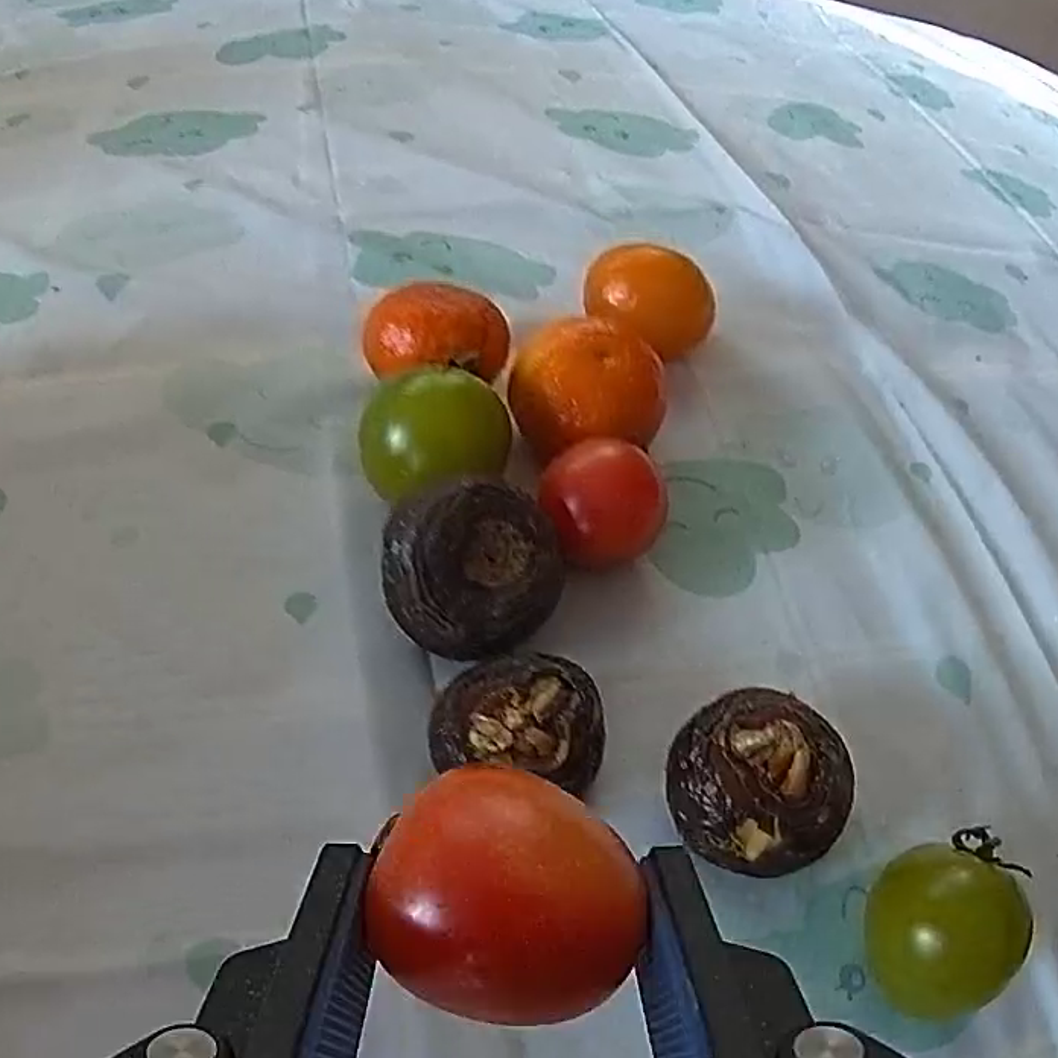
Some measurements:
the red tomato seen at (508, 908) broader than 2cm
Yes
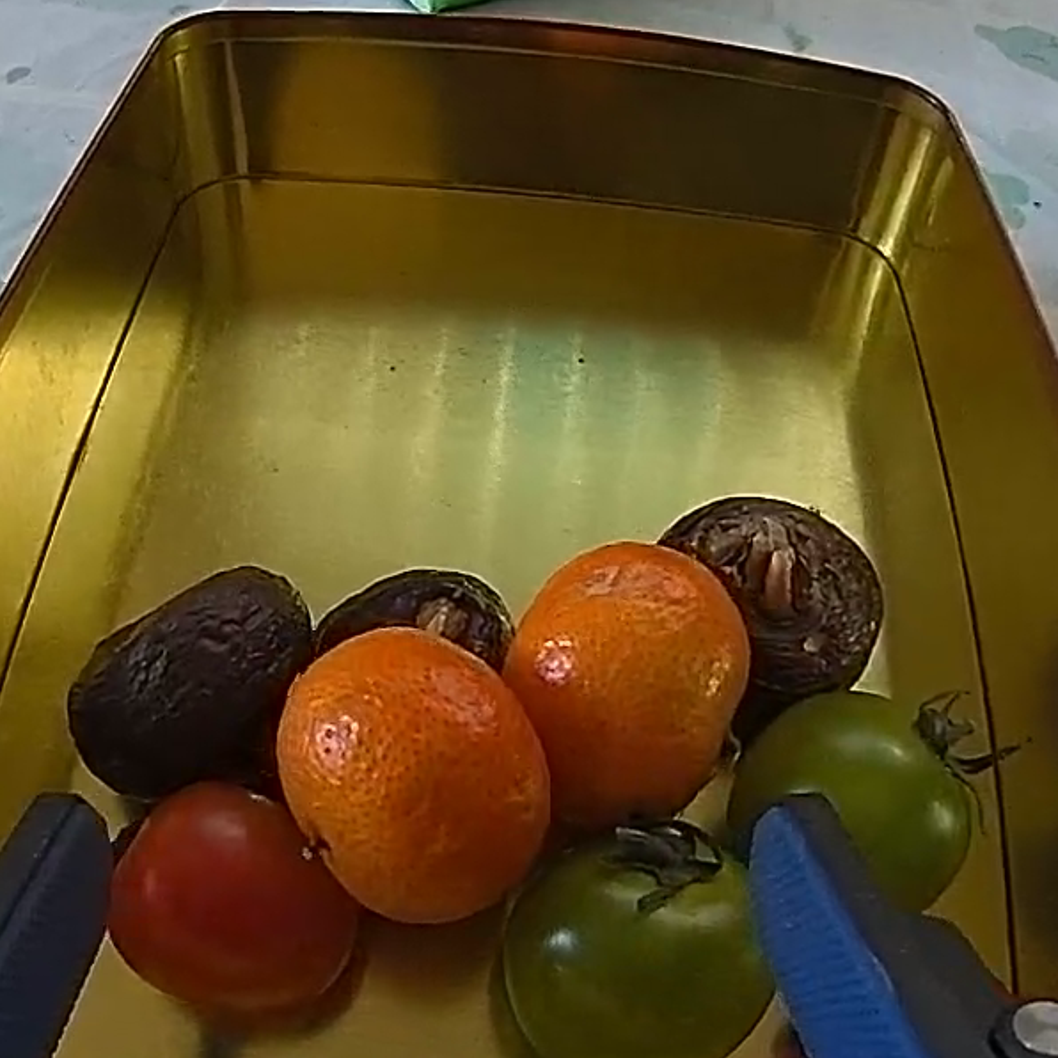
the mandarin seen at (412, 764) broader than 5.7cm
No
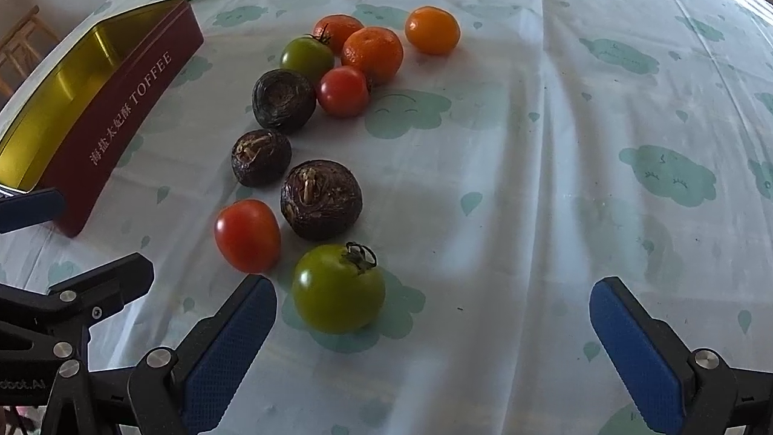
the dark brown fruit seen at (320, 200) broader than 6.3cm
No
